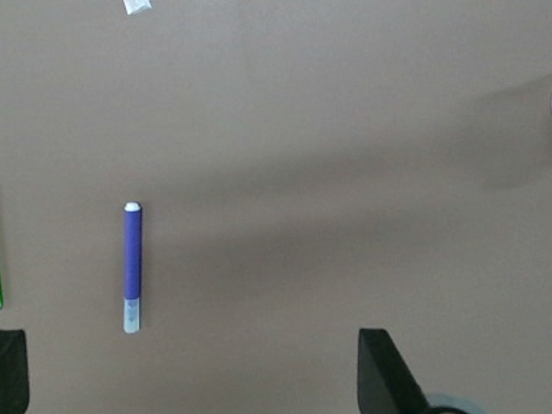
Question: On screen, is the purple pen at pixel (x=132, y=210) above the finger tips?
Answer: Yes.

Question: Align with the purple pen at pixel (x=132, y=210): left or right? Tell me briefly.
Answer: My answer: left.

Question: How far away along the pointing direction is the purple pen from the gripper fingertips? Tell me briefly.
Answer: Roughly 37.6 cm ahead of the tips.

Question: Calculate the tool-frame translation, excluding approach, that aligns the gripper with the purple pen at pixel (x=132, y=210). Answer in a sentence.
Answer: Move 8.4 cm to the left and 4.8 cm down.

